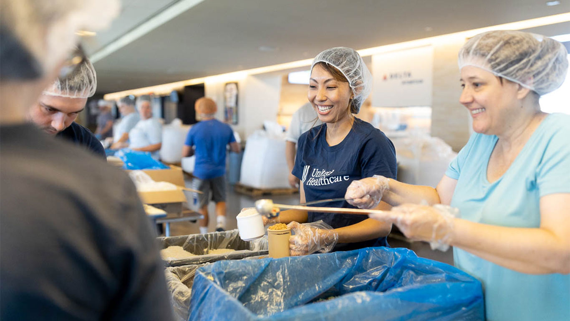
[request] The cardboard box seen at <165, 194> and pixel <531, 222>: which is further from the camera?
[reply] The cardboard box seen at <165, 194>
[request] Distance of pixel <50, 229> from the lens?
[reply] 127 centimeters
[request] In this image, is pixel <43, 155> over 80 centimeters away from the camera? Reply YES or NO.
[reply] YES
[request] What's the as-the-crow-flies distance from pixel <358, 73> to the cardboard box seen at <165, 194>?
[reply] 200 centimeters
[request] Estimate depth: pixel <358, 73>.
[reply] 283 centimeters
